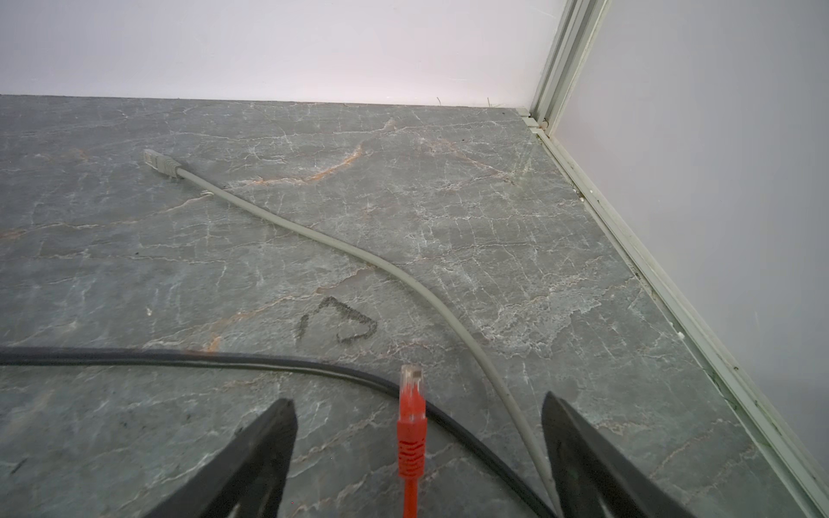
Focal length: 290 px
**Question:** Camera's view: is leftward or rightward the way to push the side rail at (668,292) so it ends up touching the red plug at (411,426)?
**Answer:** Leftward

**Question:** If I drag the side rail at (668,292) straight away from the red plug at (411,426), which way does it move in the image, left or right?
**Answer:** Right

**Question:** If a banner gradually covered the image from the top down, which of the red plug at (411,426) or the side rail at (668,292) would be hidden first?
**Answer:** The side rail

